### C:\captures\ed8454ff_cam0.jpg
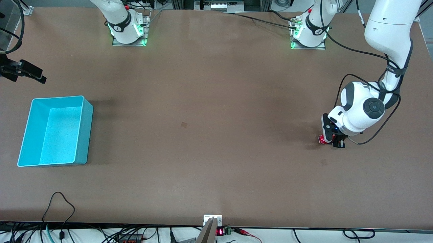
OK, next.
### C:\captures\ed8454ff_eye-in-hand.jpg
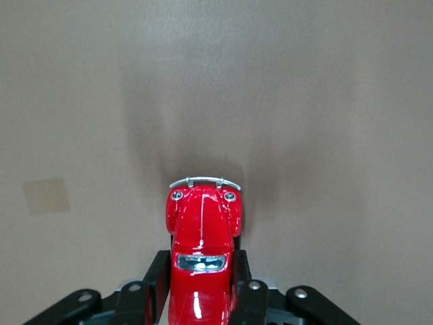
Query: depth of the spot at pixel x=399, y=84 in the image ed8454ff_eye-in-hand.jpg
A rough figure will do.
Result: 6 inches.
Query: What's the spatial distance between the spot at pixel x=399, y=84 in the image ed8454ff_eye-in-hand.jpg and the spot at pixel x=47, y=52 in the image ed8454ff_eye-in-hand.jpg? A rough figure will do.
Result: 8 inches.
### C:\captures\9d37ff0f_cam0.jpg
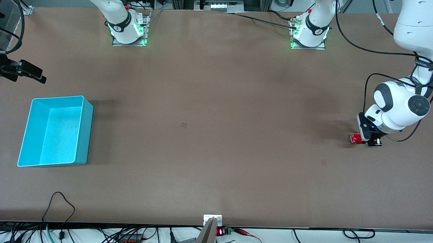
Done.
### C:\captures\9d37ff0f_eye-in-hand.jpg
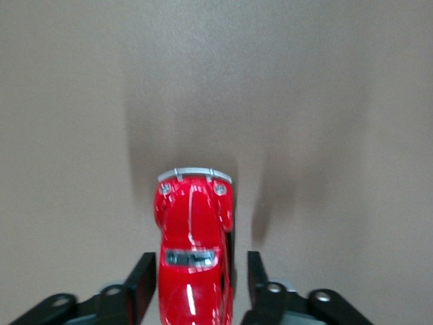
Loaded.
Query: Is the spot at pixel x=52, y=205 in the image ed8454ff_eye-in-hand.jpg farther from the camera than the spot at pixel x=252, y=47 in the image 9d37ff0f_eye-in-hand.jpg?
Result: Yep.
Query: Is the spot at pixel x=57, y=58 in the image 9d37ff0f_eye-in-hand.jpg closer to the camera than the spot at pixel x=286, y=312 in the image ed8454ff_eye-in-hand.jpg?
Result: Nope.
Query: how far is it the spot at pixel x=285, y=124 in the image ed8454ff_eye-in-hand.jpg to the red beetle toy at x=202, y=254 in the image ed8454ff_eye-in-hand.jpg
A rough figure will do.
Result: 3 inches.
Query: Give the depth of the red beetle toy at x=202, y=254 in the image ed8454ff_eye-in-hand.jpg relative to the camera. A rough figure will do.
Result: 5 inches.
